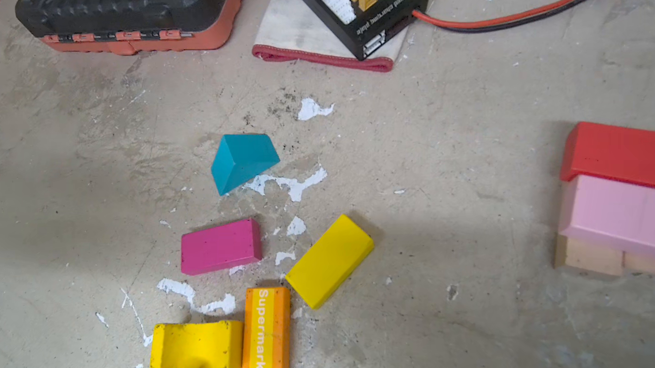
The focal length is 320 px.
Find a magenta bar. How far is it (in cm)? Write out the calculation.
Pixel: (220, 247)
Edge pixels: (180, 256), (260, 238)
Size in pixels = sqrt((260 - 180)^2 + (256 - 238)^2) = 82 px
Actual size ≈ 6.4 cm
Distance from the camera = focal length * actual size / size in pixels = 320 * 6.4 / 82 = 25.0 cm
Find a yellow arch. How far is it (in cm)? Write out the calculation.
Pixel: (196, 346)
Edge pixels: (151, 346), (242, 346)
Size in pixels = 242 - 151 = 91 px
Actual size ≈ 6.2 cm
Distance from the camera = focal length * actual size / size in pixels = 320 * 6.2 / 91 = 21.8 cm
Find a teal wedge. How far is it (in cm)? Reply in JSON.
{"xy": [242, 160], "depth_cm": 24.4}
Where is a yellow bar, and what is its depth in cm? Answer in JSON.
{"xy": [328, 260], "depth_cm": 21.0}
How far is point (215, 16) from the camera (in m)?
0.296
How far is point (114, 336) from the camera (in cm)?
25.7
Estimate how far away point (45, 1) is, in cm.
34.1
